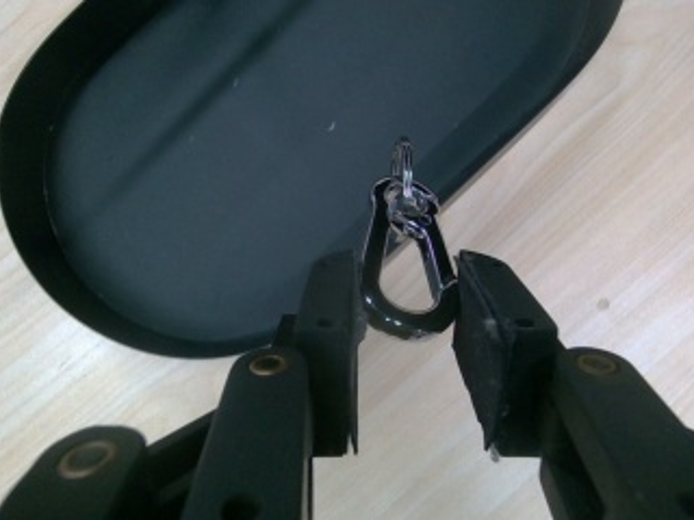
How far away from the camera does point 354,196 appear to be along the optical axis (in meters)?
0.223

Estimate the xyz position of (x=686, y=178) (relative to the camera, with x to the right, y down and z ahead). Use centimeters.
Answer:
(17.4, -4.2, 23.3)

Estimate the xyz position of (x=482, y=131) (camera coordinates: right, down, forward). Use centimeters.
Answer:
(6.6, -6.3, 22.6)

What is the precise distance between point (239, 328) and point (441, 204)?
4.45 inches

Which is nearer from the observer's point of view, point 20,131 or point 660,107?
point 20,131

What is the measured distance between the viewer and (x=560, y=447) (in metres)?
0.070

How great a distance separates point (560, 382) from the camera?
2.69 inches

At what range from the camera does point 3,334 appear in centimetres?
21.8

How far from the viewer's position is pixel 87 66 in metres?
0.212

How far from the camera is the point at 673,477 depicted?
0.049 m

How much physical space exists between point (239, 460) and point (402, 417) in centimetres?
18.8

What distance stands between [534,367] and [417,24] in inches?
7.69

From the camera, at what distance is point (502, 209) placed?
228 millimetres

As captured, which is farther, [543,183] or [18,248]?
[543,183]

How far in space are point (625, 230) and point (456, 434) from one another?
0.133 meters

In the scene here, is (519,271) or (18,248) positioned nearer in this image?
(18,248)

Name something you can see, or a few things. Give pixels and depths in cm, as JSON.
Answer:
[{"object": "black tray", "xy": [230, 141], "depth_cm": 21.9}, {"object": "carabiner", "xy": [402, 261], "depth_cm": 22.6}]

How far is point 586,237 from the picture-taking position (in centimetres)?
23.1
